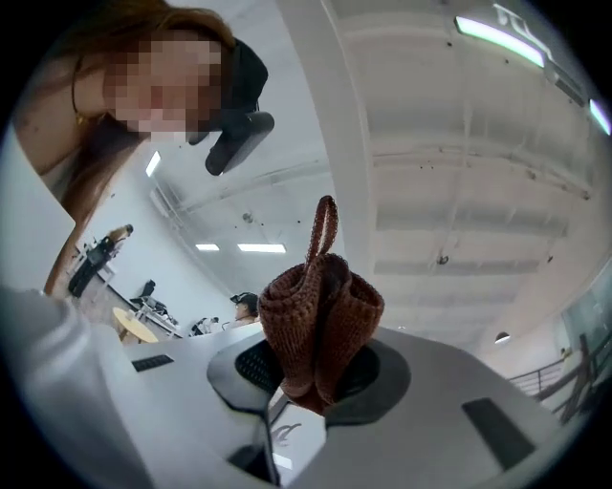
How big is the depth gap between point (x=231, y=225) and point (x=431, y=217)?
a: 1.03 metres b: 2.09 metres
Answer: b
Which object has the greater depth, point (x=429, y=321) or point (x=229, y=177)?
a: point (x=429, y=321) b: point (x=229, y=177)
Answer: a
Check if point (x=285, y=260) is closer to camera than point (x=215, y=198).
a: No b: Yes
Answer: a
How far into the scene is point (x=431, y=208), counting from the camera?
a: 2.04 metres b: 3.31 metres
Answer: a
